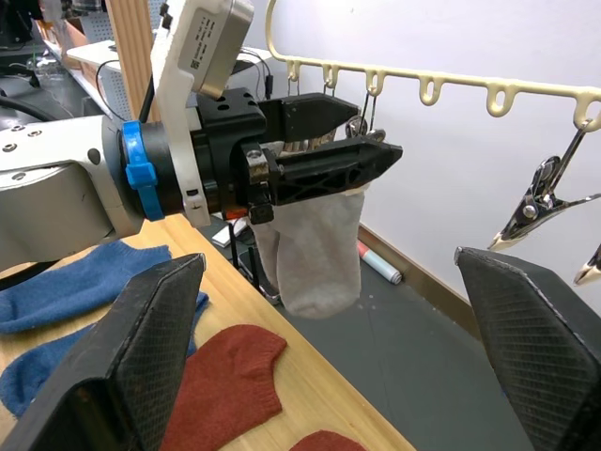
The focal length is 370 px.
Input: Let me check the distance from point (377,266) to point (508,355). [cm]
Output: ~119.4 cm.
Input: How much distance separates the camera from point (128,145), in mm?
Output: ~167 mm.
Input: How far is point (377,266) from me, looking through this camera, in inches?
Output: ~49.1 in.
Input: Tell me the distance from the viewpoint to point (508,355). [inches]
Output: ~3.1 in.
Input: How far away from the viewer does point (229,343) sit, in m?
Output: ~0.343 m.
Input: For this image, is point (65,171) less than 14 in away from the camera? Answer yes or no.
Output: Yes.
